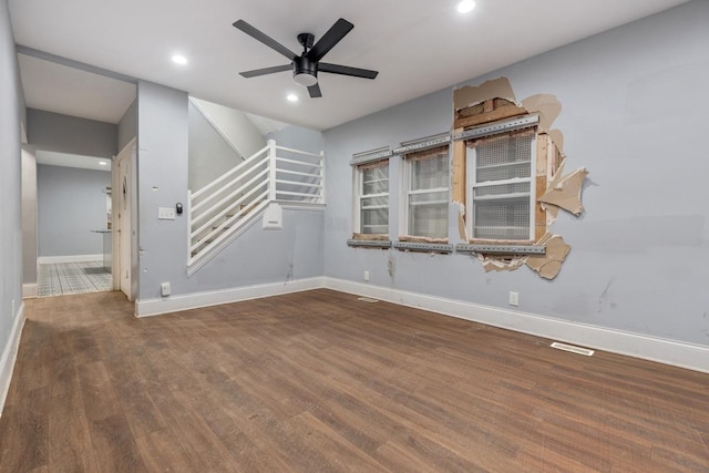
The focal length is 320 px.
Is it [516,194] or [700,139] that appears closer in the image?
[700,139]

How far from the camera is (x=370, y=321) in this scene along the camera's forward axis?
11.3 ft

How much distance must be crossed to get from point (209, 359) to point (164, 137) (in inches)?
106

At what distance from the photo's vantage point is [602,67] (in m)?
2.65

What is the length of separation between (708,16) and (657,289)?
1.98m

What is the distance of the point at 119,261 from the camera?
5.07 m

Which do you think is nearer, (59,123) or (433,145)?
(433,145)

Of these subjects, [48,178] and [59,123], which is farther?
[48,178]

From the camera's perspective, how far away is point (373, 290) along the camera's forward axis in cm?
454

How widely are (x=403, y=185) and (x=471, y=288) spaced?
5.29 ft

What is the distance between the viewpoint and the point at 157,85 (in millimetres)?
3652

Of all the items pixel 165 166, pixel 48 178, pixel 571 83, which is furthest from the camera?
pixel 48 178

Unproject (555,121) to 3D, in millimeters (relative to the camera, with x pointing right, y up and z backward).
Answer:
(1838, 1053, -2893)

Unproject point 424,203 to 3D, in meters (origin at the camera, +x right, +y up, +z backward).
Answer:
(0.91, 0.43, -4.11)

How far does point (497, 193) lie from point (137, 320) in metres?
4.13

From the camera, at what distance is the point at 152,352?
2570 millimetres

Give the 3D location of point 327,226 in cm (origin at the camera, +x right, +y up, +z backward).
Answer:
(-46, 17, -533)

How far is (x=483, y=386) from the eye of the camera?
2.04m

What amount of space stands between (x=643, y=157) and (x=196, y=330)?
13.7 feet

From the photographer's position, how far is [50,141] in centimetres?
453

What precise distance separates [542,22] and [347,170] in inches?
119

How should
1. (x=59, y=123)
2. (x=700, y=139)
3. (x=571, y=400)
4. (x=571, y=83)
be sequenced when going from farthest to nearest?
(x=59, y=123), (x=571, y=83), (x=700, y=139), (x=571, y=400)

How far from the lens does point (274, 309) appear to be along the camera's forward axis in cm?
393
